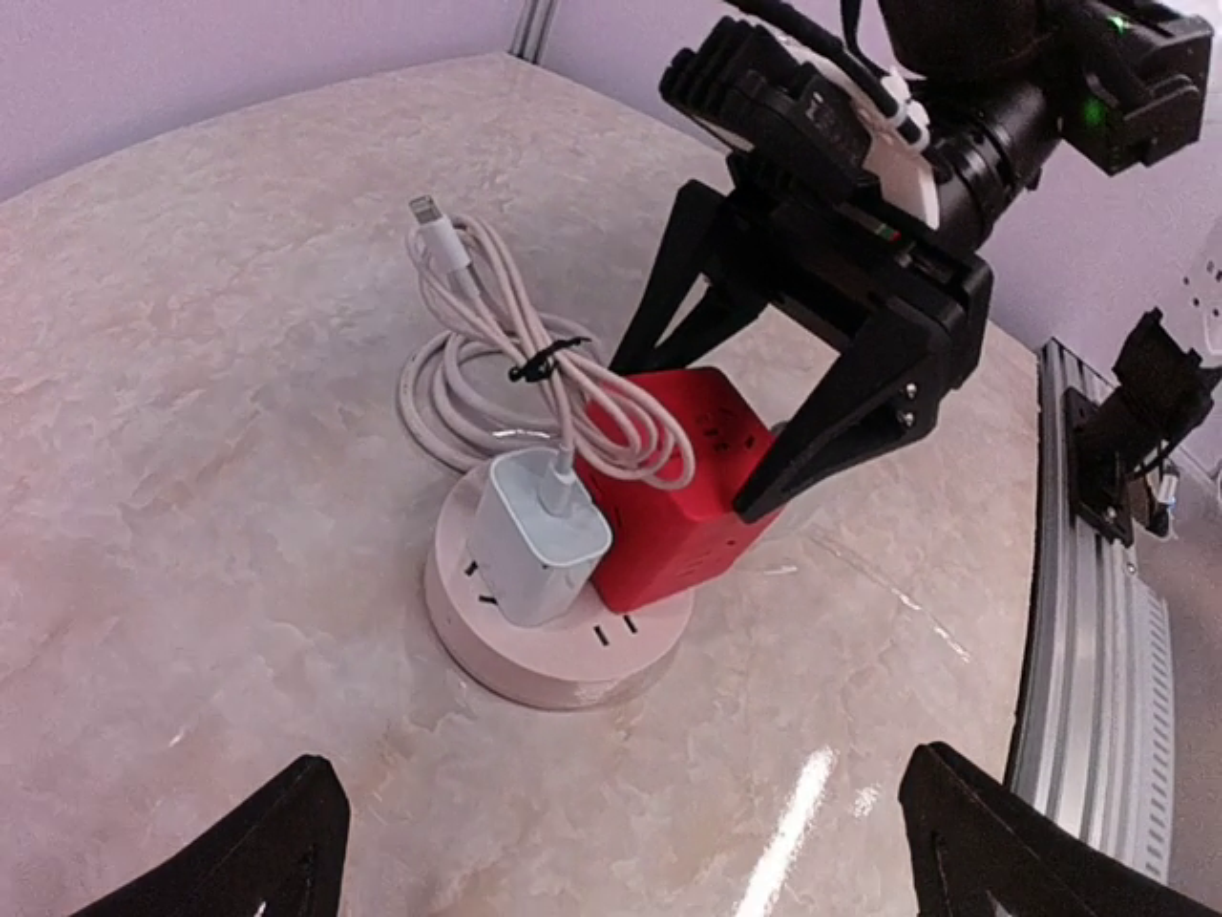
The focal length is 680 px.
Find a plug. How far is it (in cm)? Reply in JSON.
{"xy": [537, 554], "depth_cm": 19.5}
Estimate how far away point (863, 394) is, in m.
0.18
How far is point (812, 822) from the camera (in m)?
0.23
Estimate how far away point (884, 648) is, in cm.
29.8
